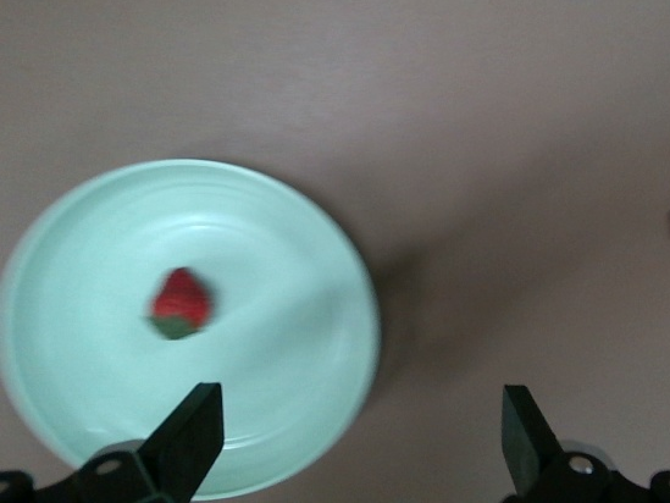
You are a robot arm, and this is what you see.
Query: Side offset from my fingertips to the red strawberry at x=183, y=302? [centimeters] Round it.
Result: Left: 10 cm.
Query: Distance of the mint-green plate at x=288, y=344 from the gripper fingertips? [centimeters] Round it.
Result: 13 cm.
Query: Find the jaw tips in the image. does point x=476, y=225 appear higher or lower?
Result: Higher.
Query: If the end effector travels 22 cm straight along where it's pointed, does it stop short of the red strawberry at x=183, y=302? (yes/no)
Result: No.
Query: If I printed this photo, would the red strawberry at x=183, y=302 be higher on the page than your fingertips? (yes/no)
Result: Yes.
